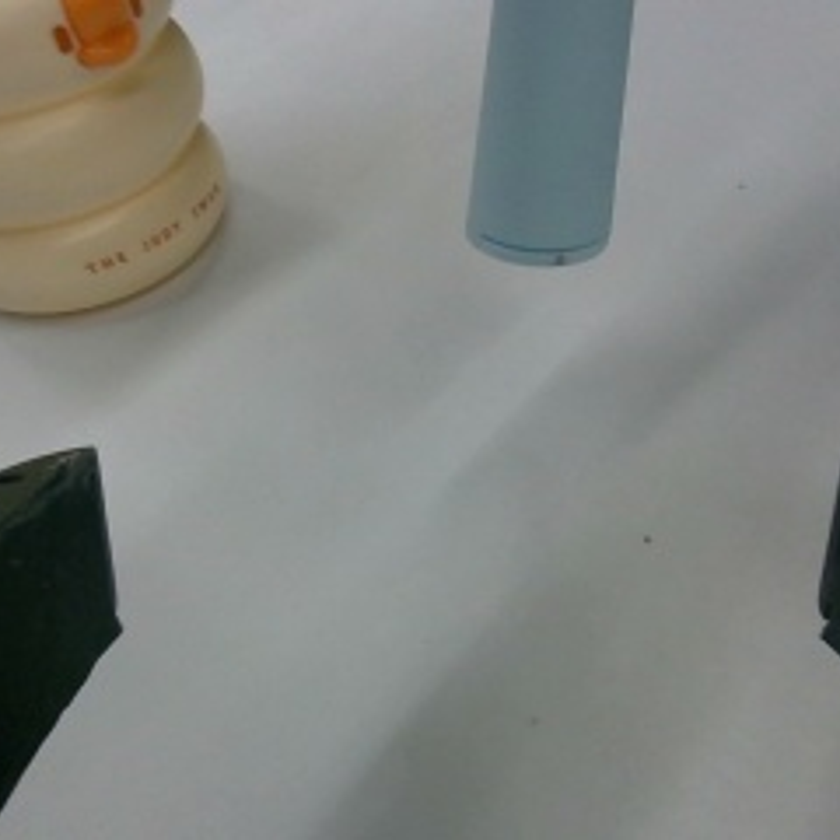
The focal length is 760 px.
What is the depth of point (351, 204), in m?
0.277
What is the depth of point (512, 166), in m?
0.154
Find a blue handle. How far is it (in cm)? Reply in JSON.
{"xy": [558, 40], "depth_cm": 14.2}
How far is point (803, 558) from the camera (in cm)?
18.0
